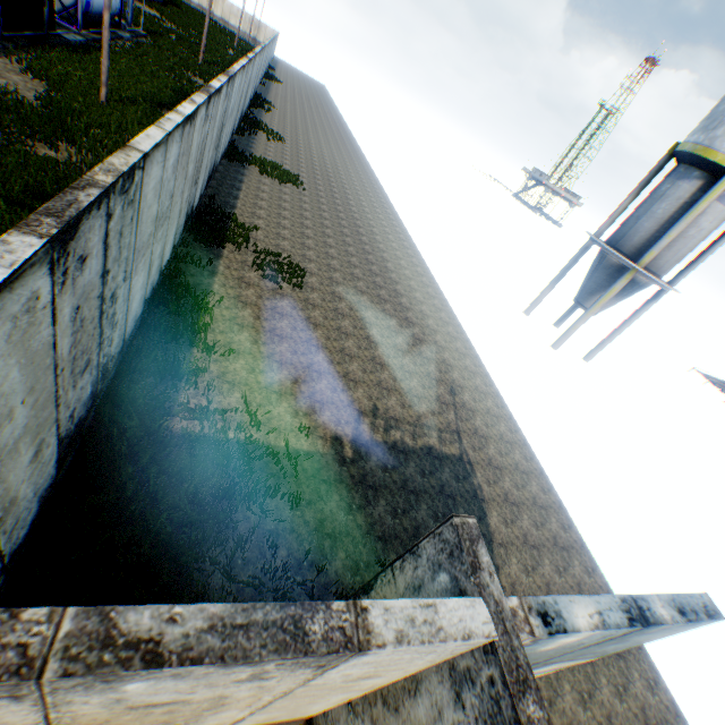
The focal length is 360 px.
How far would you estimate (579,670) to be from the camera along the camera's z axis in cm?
649

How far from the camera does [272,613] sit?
5.49 ft

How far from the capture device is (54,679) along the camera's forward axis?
49.9 inches

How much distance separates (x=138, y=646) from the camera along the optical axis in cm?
140

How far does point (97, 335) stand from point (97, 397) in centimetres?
139

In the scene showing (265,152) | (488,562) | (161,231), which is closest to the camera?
(488,562)

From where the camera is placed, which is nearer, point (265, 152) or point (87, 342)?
point (87, 342)

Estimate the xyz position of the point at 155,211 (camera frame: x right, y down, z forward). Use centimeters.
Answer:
(-340, -249, 596)

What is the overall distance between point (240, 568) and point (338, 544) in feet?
5.32

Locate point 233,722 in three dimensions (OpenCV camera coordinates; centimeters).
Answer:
(-108, 303, 305)

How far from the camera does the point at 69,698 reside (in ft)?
4.95

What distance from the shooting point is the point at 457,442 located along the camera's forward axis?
9602mm

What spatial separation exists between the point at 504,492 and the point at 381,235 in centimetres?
1486

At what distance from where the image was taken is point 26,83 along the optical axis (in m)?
13.1

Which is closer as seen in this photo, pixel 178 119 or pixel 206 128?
pixel 178 119

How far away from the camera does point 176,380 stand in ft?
22.6

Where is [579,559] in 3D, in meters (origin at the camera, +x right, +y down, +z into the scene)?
(5.12, 4.64, 8.55)

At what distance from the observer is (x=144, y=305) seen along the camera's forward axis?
7.23m

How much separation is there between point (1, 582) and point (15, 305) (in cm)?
313

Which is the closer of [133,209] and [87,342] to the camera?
[87,342]

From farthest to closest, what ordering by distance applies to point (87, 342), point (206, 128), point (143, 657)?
point (206, 128), point (87, 342), point (143, 657)

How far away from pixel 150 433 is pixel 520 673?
19.0ft

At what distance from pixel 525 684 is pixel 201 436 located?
565cm
